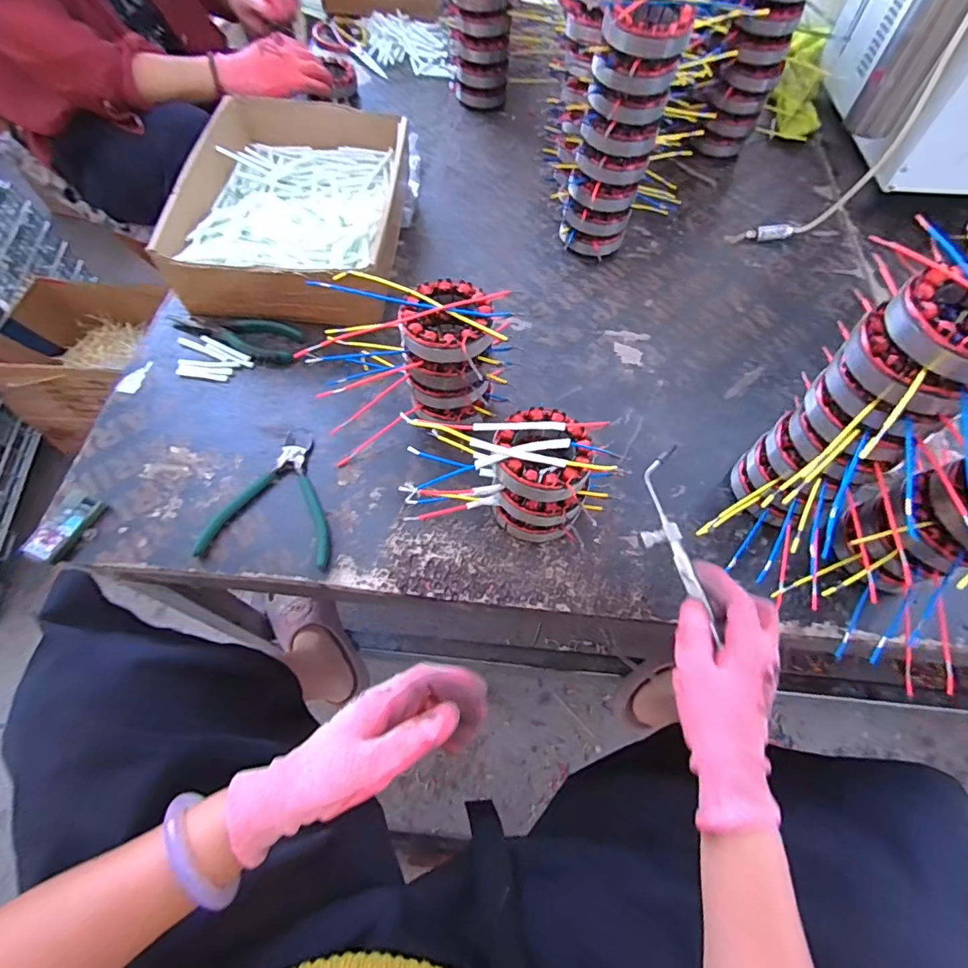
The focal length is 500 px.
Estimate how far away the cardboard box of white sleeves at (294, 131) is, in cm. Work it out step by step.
Opposite edges: (152, 234), (400, 234)
Actual span parallel to the image plane ~ 32.0 cm
Span in pixels = 400 - 152 = 248 px
Depth = focal length * actual span / span in pixels = 500 * 32.0 / 248 = 64.5 cm
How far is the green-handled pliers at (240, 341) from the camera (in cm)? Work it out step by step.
Opposite edges: (175, 322), (303, 344)
Actual span parallel to the image plane ~ 15.6 cm
Span in pixels = sqrt((303 - 175)**2 + (344 - 322)**2) = 130 px
Depth = focal length * actual span / span in pixels = 500 * 15.6 / 130 = 60.0 cm
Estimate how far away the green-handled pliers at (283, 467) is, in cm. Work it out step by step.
Opposite edges: (311, 437), (195, 557)
Actual span parallel to the image plane ~ 16.7 cm
Span in pixels = sqrt((311 - 195)**2 + (557 - 437)**2) = 167 px
Depth = focal length * actual span / span in pixels = 500 * 16.7 / 167 = 50.0 cm
